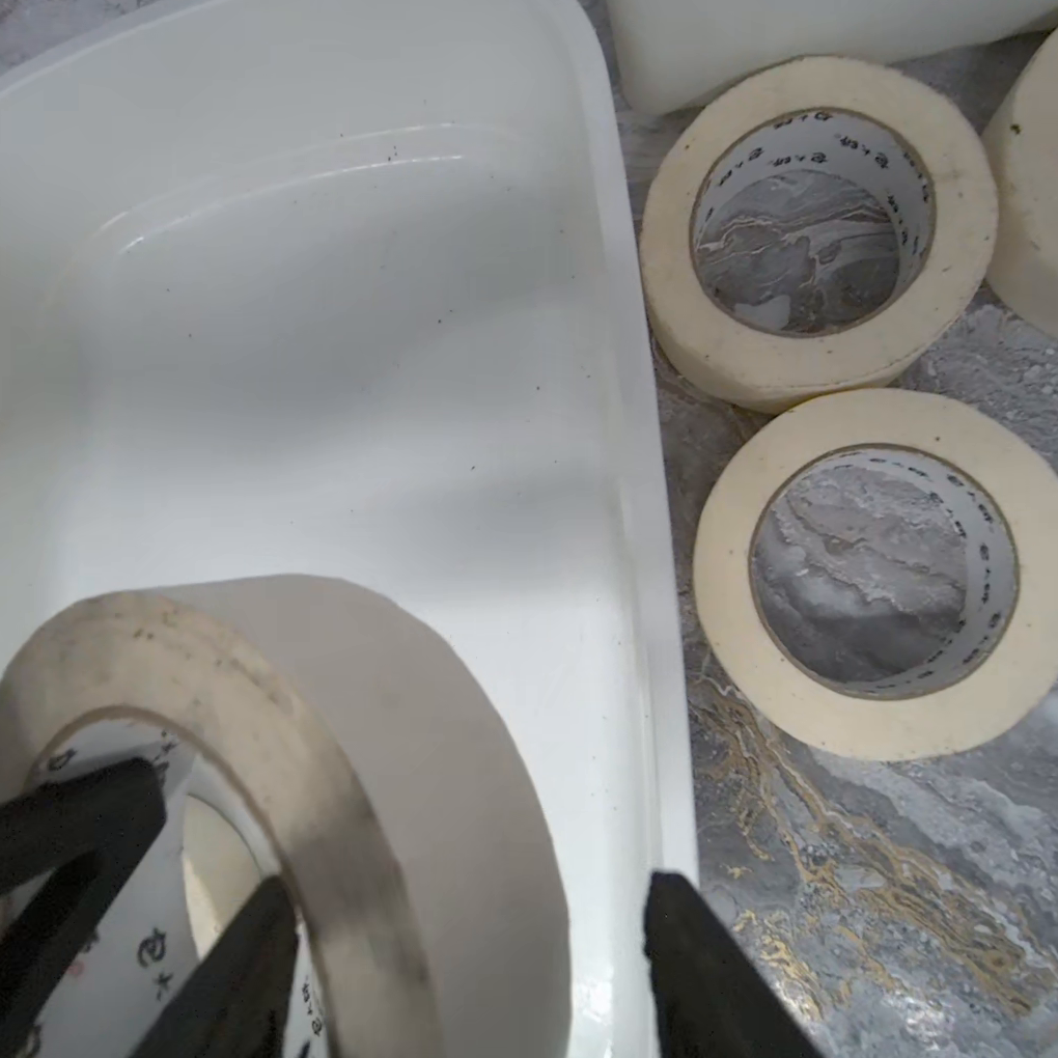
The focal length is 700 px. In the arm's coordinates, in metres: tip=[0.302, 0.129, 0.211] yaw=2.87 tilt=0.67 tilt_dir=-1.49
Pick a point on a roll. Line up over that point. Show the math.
Roll: pixel (824, 121)
Where the gripper would land: (481, 918)
Gap right in the picture ≈ 0.088 m
Gap up in the picture ≈ 0.214 m
Picture right, in the arm's axes = (cos(yaw), sin(yaw)) = (cos(2.87), sin(2.87)) = (-0.963, 0.268)
Picture up, in the arm's axes = (-sin(yaw), cos(yaw)) = (-0.268, -0.963)
Move = gap right * picture right + gap up * picture up = 0.088 * (-0.963, 0.268) + 0.214 * (-0.268, -0.963) = (-0.142, -0.182) m
Target = tip + move = (0.302, 0.129) + (-0.142, -0.182) = (0.160, -0.053) m
Length of the move = sqrt((-0.142)^2 + (-0.182)^2) = 0.231 m
Already lined up (within 0.02 m)? 0.231 >= 0.02, so no
